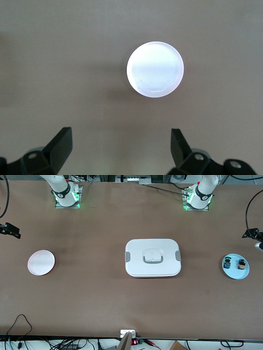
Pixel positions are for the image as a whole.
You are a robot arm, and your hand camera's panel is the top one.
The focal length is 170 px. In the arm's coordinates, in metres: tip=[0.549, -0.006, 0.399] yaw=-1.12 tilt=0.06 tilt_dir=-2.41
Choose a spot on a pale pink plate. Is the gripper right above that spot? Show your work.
Pale pink plate: at (155, 68)
Going straight down, the gripper lands at: (127, 69)
Gap right in the image ≈ 0.093 m
Gap up in the image ≈ -0.001 m
Image right, in the arm's axes = (cos(yaw), sin(yaw)) = (cos(-1.12), sin(-1.12)) = (0.436, -0.900)
Image up, in the arm's axes = (-sin(yaw), cos(yaw)) = (0.900, 0.436)
Move = gap right × image right + gap up × image up = 0.093 × (0.436, -0.900) + (-0.001) × (0.900, 0.436) = (0.040, -0.084) m
Goal = tip + move = (0.549, -0.006) + (0.040, -0.084) = (0.589, -0.090) m
Distance to move = √(0.040² + (-0.084)²) = 0.093 m
Lined up (within 0.02 m)? 0.093 ≥ 0.02, so no
